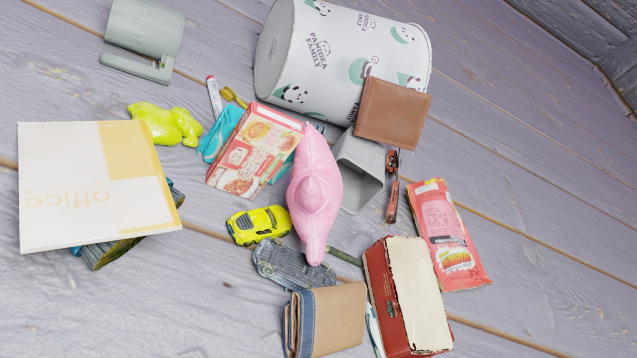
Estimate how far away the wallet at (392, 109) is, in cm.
75.6
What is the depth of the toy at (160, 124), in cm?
64.2
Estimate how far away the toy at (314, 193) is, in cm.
63.1
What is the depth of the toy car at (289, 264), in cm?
60.5
